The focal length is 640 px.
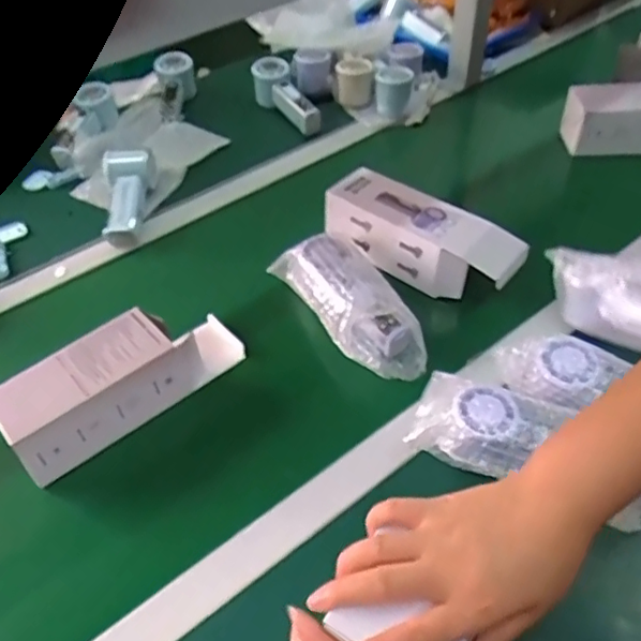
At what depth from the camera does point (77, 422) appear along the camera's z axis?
0.578 metres

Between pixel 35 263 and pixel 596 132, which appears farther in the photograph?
pixel 596 132

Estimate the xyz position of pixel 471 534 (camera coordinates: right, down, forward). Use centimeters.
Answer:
(8.0, 11.3, 33.7)

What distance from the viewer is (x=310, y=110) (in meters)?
0.979

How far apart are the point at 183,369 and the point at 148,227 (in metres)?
0.280

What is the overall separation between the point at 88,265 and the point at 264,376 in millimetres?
282

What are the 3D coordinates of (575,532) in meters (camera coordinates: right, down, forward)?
(0.130, 0.108, 0.326)

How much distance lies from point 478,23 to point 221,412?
2.431 ft

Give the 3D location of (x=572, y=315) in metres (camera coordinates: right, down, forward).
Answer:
(0.266, -0.005, 0.670)

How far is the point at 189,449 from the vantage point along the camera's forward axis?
2.100 feet

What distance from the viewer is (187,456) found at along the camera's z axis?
63.6 centimetres

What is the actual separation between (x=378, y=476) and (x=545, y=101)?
36.33 inches

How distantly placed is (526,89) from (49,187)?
0.852m

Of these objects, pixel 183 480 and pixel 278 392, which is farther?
pixel 278 392

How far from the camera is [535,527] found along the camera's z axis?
0.331 meters

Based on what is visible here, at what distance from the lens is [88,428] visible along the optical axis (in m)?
0.585

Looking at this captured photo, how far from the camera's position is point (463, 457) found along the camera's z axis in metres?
0.535

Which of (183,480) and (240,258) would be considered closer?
(183,480)

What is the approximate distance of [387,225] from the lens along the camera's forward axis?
72.8 cm

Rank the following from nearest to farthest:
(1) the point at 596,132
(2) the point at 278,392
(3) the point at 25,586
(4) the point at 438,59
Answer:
(3) the point at 25,586 < (2) the point at 278,392 < (1) the point at 596,132 < (4) the point at 438,59

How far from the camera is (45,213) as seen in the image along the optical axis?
876 millimetres

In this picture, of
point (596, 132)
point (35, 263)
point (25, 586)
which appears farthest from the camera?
point (596, 132)

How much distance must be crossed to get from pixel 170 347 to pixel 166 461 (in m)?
0.114
